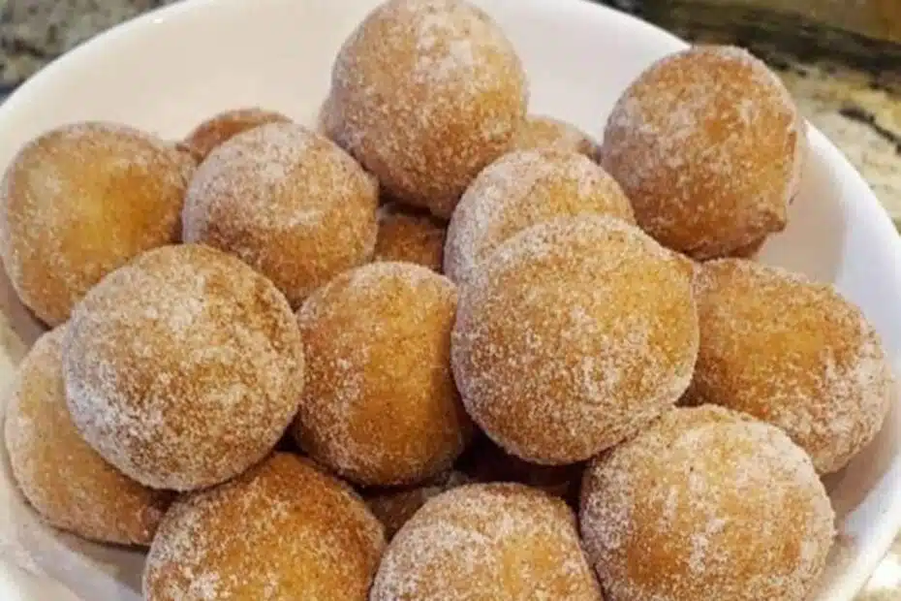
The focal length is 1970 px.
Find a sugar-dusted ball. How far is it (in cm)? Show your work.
Position in the image: (183, 366)
Edge pixels: (123, 471), (243, 264)
Apparent size = √((243 - 123)² + (471 - 264)²) = 239 px
Real size ≈ 3.9 cm
Distance from the camera = focal length × real size / apparent size = 1970 × 3.9 / 239 = 32.1 cm
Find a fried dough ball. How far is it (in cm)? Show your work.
Position in the image: (574, 337)
Edge pixels: (480, 425), (667, 250)
Apparent size = √((667 - 480)² + (425 - 250)²) = 256 px
Real size ≈ 4.1 cm
Distance from the camera = focal length × real size / apparent size = 1970 × 4.1 / 256 = 31.6 cm
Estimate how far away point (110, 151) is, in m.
0.367
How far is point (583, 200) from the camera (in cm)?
34.7
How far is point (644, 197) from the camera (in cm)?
36.4
